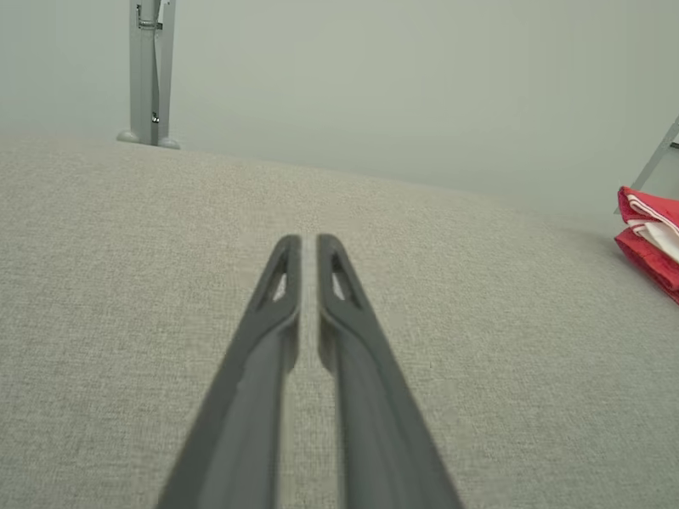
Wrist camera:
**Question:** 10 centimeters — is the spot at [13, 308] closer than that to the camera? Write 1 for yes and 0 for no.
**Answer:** 0

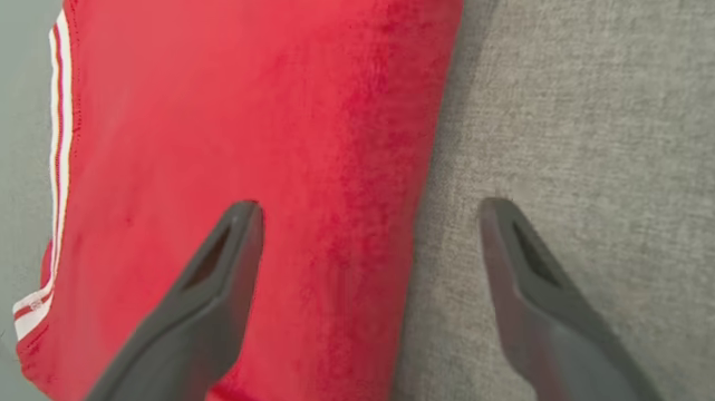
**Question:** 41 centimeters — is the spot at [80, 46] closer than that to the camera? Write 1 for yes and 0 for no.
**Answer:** 1

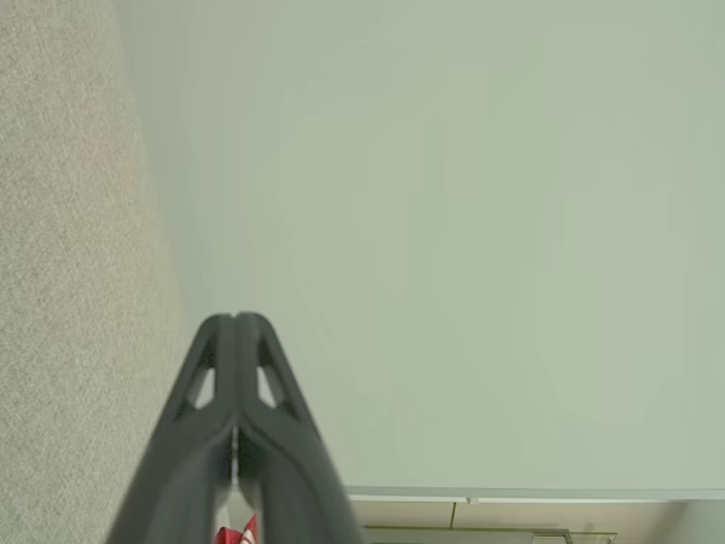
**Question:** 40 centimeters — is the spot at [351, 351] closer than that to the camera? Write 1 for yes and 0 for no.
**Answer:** 0

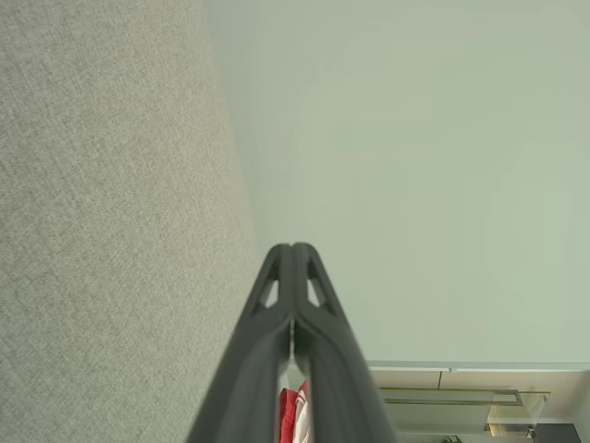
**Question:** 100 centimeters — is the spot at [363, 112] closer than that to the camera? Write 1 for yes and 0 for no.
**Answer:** 1

